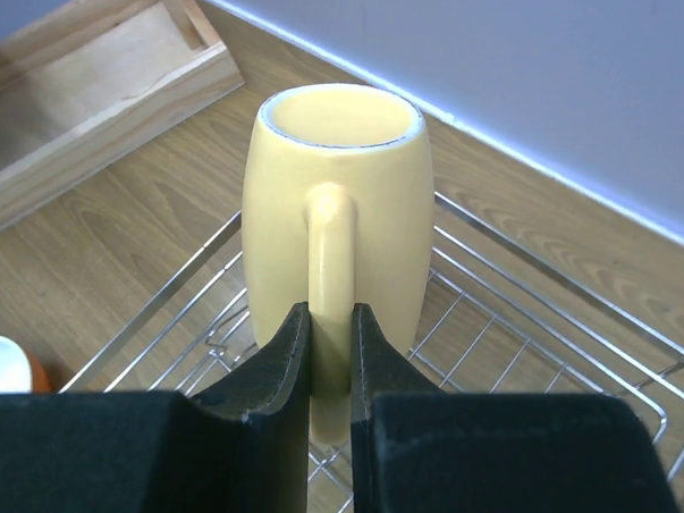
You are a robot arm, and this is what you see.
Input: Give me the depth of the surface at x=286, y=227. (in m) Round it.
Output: About 0.15 m from the camera.
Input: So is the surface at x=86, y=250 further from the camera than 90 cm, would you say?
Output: no
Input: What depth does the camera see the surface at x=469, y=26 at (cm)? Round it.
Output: Roughly 36 cm.
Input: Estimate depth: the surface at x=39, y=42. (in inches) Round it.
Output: It's about 23 in away.
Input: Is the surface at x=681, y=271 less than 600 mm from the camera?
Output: yes
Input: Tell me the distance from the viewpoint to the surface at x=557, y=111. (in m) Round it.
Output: I'd estimate 0.37 m.
